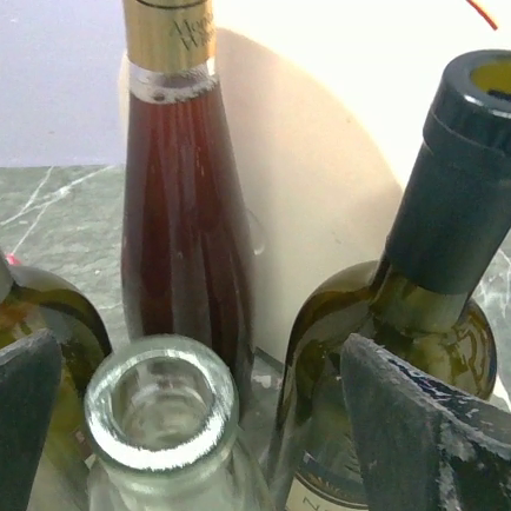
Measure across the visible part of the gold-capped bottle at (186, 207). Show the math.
True span ≈ 5.2 cm
Edge pixels: (125, 208), (244, 207)
Span in the image = sqrt((244 - 125)^2 + (208 - 207)^2) = 119 px
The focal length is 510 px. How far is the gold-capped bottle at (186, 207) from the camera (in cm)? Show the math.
Depth = focal length * true span / span in the image = 510 * 5.2 / 119 = 22.3 cm
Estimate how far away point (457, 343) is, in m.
0.164
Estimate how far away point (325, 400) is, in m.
0.179
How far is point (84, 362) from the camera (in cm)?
18.6
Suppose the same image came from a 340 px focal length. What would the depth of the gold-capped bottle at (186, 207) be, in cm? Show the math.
Depth = focal length * true span / span in the image = 340 * 5.2 / 119 = 14.9 cm
